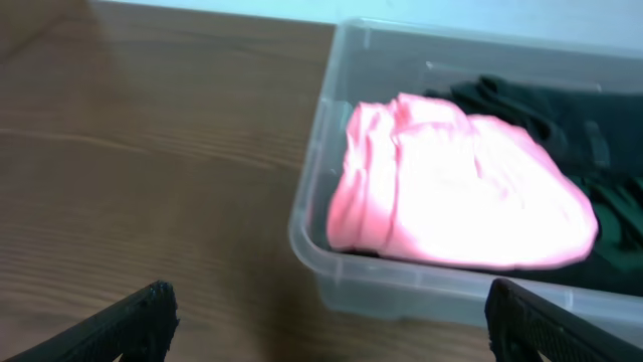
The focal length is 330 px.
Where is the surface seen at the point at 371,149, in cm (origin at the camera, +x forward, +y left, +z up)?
(24.3, -3.5, 2.4)

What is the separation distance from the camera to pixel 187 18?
23.02 inches

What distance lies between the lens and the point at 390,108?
26.7 centimetres

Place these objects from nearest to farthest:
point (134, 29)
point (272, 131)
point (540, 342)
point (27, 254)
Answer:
point (540, 342)
point (27, 254)
point (272, 131)
point (134, 29)

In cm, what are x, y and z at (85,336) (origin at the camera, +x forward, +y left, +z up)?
(6.5, 4.8, -3.1)

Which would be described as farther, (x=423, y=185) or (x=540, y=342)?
(x=423, y=185)

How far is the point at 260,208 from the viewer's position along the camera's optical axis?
0.349 meters

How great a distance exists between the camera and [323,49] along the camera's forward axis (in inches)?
21.34

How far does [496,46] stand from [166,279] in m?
0.403

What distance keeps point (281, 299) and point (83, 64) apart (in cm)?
47.3

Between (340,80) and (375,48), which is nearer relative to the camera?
(340,80)

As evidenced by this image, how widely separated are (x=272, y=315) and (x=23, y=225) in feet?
0.884

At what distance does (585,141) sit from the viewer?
0.277 meters

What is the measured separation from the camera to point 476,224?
0.215 metres

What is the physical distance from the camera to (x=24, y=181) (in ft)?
1.169

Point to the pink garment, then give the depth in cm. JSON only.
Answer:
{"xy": [462, 196], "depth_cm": 22.1}

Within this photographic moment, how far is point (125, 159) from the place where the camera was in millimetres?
382

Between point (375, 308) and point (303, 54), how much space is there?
0.409 m
